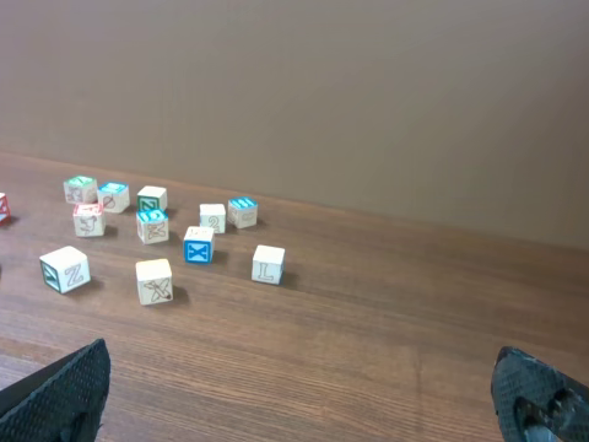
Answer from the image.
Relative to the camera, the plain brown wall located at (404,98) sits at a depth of 55 cm.
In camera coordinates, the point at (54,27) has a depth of 59 cm.
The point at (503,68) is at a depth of 51 cm.
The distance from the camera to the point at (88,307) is 37 cm.
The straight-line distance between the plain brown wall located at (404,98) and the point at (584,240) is 35 cm.
